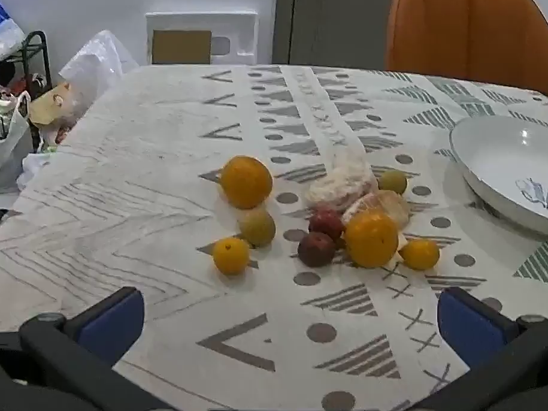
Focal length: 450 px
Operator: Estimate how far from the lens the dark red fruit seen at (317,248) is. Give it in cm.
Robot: 30.5 centimeters
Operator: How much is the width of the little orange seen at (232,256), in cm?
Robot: 2.6 centimeters
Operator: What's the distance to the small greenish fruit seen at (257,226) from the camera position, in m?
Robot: 0.317 meters
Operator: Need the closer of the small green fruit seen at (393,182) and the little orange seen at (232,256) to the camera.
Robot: the little orange
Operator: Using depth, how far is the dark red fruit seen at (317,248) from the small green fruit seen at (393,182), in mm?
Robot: 111 millimeters
